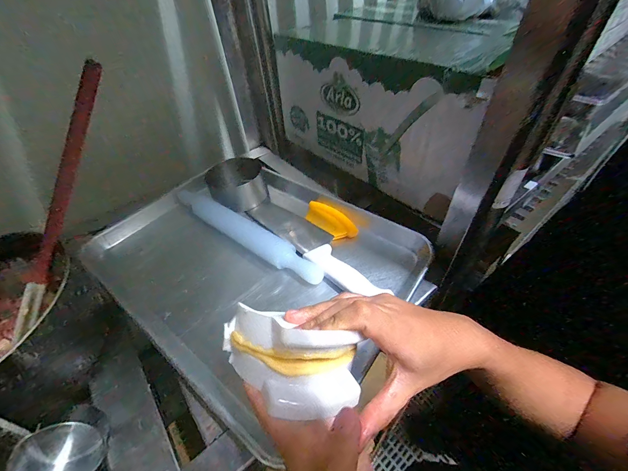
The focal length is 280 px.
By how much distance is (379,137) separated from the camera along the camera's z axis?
463 millimetres

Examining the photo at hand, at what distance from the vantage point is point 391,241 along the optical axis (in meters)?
0.428

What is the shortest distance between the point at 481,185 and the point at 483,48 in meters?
0.335

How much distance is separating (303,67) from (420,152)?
284mm

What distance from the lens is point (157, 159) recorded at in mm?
593

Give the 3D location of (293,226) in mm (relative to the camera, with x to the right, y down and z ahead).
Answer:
(-33, -14, 451)

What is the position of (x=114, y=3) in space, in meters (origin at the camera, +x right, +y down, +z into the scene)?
(-0.318, -0.368, 0.445)

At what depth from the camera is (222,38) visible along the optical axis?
498 millimetres

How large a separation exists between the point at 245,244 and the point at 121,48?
40.7 centimetres

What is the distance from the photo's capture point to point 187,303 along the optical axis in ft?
1.252

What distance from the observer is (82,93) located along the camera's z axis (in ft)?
0.918

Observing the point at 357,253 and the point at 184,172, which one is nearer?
the point at 357,253

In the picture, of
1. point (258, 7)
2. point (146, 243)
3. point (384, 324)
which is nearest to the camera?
point (384, 324)

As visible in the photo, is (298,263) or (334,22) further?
(334,22)

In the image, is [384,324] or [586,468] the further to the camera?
[586,468]

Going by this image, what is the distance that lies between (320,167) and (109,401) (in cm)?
52.9

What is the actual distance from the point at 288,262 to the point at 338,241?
0.290 feet

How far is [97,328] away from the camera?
327 millimetres

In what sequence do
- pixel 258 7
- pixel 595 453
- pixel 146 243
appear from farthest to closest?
pixel 258 7, pixel 146 243, pixel 595 453

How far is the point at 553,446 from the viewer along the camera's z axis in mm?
261

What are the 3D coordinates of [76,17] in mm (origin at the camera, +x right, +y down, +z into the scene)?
(-366, -336, 431)

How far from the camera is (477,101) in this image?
0.324m

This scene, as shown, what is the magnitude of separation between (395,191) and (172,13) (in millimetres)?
500
